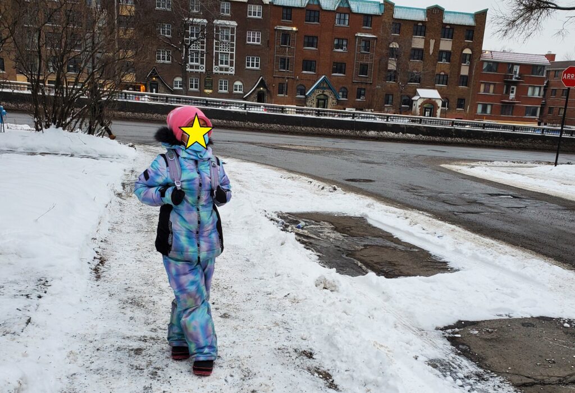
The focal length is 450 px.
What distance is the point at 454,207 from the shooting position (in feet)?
32.5

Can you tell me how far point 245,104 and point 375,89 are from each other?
103 feet

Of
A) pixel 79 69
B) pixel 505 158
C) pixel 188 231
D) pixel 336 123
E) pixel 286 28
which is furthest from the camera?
pixel 286 28

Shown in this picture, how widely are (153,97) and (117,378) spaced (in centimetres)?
2897

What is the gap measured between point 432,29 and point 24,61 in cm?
5647

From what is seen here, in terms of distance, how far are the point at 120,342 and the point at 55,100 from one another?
909 centimetres

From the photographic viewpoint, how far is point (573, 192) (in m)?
12.8

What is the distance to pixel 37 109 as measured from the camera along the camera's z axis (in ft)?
35.5

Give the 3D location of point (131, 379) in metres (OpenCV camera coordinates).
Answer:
(-1.04, 1.22, 3.02)

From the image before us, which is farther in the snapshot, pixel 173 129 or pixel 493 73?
pixel 493 73

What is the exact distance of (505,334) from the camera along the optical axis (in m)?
4.18

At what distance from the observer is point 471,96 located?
6038cm

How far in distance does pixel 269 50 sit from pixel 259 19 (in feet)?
12.0

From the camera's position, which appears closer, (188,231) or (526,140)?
(188,231)

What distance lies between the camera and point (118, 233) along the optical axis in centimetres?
598

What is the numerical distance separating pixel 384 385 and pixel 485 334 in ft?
5.05

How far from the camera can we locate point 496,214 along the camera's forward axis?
374 inches

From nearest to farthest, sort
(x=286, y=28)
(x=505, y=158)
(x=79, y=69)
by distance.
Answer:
(x=79, y=69)
(x=505, y=158)
(x=286, y=28)

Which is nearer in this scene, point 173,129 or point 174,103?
point 173,129

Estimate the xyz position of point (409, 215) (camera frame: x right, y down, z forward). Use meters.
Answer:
(2.33, 0.36, 8.65)

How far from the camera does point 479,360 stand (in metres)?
3.72

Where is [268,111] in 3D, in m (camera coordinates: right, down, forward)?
(-1.33, -5.82, 31.16)

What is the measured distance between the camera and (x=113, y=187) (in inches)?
301
